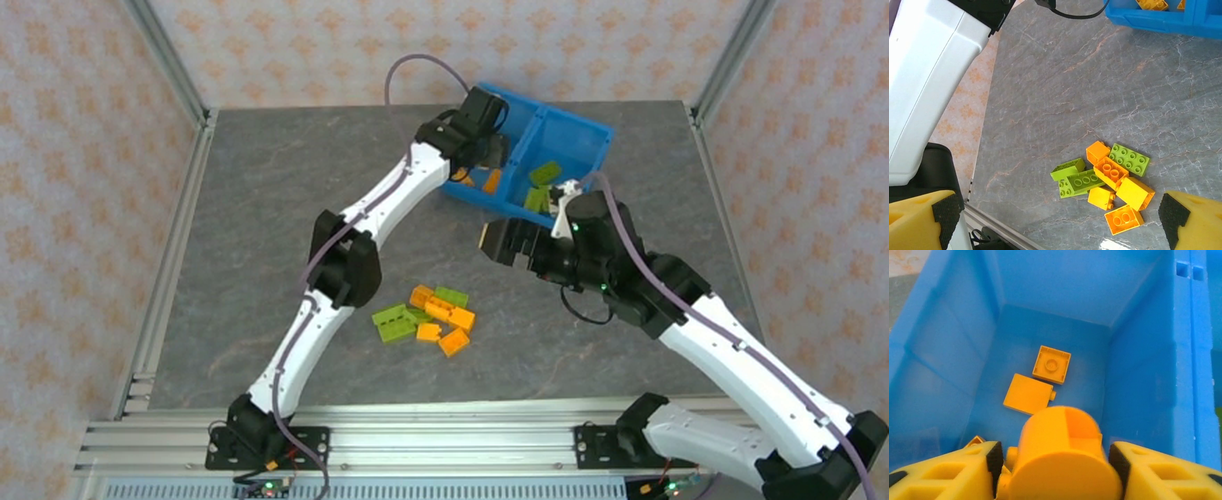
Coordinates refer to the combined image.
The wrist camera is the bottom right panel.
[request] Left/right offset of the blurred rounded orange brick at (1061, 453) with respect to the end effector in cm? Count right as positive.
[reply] 0.2
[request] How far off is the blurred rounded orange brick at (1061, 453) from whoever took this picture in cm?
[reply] 6.4
